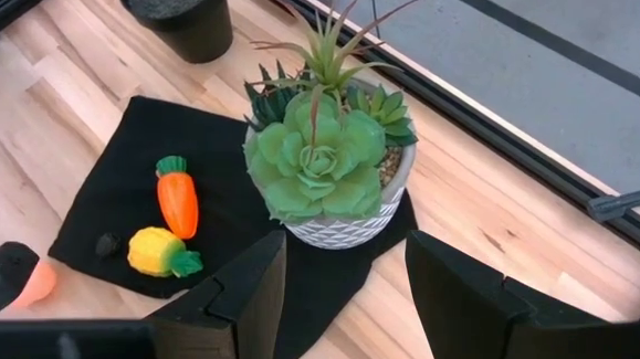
### What depth would a depth sensor at the camera report for the black mat at pixel <112, 192>, in centimeters? Leave out the unit.
41.7

### Seen from the camera, which is farther off, the carrot at pixel <178, 204> or the surface at <25, 108>?
surface at <25, 108>

### Tell me the distance from the camera to the surface at <82, 88>. (Unit: centimeters) Leave out the unit.
49.1

### So how much further back is the surface at <499, 135> than the surface at <158, 266>, then, in centimeters? Leave out the unit.
5.3

### Is the surface at <606, 145> at less than 200 cm from the camera? (Y/N)
Y.

### What is the distance between the camera and the surface at <142, 117>, in centimeters? Leave out the unit.
45.4

### What distance is there between the carrot at pixel <178, 204> and the black mat at pixel <112, 192>, in centimeters? Leave out the unit.
10.4

### is the surface at <103, 137> closer than 80 cm to the camera
(Y/N)
Y.

